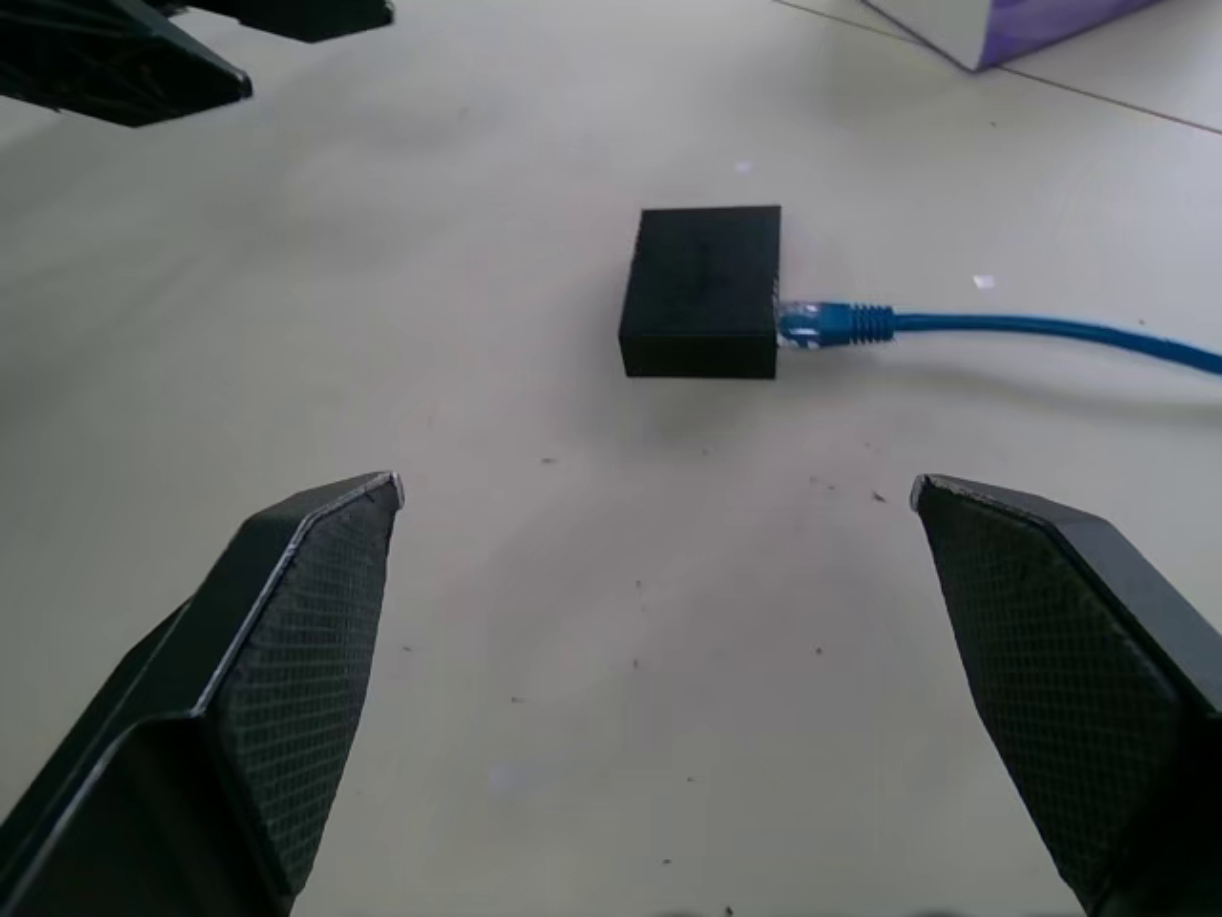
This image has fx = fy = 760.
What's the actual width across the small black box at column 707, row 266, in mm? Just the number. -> 41
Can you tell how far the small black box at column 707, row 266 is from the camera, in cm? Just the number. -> 21.2
